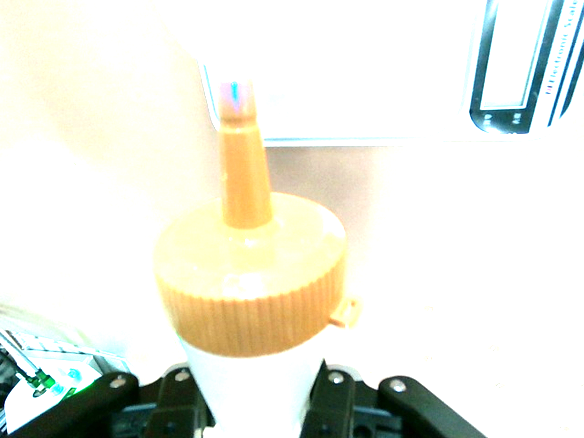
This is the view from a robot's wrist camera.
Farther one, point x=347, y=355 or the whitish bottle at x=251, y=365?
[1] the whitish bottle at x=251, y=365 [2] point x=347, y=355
[2] point x=347, y=355
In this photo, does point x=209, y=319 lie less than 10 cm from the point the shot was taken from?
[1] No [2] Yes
[2] Yes
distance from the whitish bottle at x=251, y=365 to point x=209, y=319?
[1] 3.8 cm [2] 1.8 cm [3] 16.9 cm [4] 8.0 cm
[2] 1.8 cm
